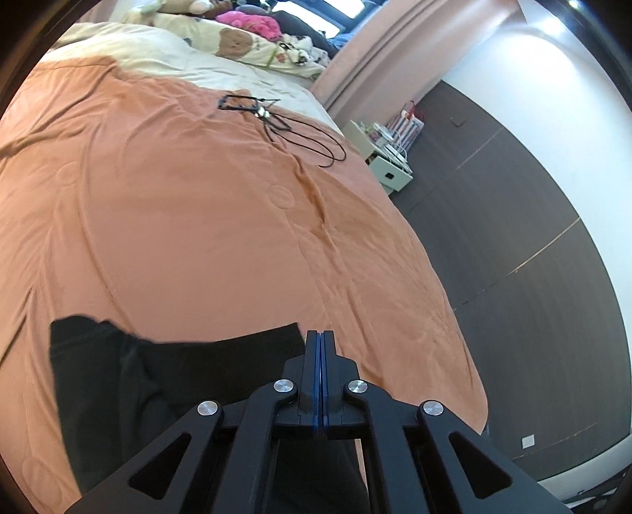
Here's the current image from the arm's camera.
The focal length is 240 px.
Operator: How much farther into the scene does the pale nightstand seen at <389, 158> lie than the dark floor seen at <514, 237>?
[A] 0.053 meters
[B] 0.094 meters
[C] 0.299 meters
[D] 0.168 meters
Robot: [C]
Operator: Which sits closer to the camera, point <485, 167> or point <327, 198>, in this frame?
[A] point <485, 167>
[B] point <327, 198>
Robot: [B]
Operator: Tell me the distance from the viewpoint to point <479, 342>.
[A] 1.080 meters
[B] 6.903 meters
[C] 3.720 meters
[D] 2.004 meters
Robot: [A]
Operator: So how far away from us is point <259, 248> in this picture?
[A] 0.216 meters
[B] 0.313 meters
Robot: [B]
